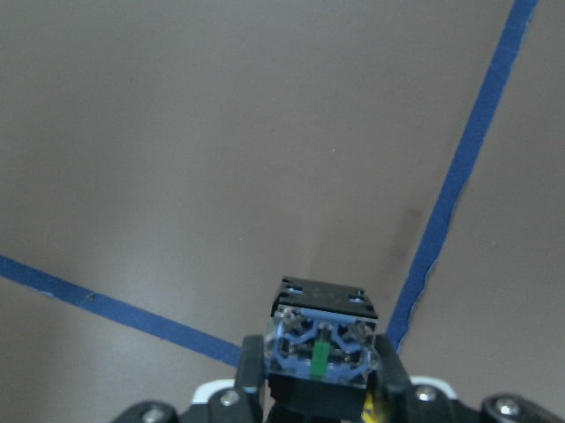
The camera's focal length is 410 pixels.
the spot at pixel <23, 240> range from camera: 19.7cm.
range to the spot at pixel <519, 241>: 18.3cm.
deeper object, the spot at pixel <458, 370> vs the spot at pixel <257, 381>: The spot at pixel <458, 370>.
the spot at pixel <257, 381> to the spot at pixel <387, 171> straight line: 10.8cm.
